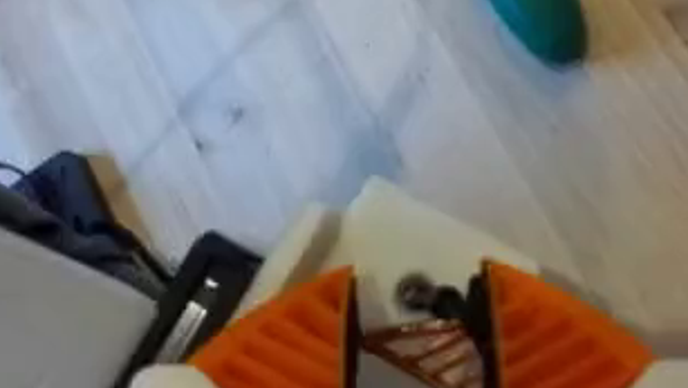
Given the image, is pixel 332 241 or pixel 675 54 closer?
pixel 332 241

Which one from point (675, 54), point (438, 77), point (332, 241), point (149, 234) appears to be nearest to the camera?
point (332, 241)

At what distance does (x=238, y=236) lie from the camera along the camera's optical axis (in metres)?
0.42

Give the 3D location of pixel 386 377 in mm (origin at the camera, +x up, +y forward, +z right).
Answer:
(-86, 381, 20)

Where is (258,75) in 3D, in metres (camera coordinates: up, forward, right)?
(0.061, 0.431, -0.043)

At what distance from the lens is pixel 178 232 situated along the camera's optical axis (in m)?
0.43

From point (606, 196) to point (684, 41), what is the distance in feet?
0.25

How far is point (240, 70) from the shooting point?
0.43 meters

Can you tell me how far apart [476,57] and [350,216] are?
0.20 m

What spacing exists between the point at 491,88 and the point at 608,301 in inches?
4.46

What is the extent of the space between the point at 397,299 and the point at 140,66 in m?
0.30

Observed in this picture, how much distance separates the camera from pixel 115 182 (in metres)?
0.45

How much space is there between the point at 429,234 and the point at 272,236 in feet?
0.70

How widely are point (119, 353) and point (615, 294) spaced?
23.0 cm

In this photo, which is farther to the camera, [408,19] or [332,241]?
[408,19]

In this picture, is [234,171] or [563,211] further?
[234,171]

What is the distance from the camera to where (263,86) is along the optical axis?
0.43 metres

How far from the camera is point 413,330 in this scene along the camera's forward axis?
206 mm

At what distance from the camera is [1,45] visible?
49.1cm

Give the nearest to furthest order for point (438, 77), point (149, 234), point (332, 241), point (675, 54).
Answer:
1. point (332, 241)
2. point (675, 54)
3. point (438, 77)
4. point (149, 234)

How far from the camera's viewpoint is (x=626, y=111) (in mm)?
364

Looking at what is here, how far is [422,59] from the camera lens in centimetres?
40.1

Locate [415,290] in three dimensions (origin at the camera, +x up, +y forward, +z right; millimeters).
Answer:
(-24, 205, 18)
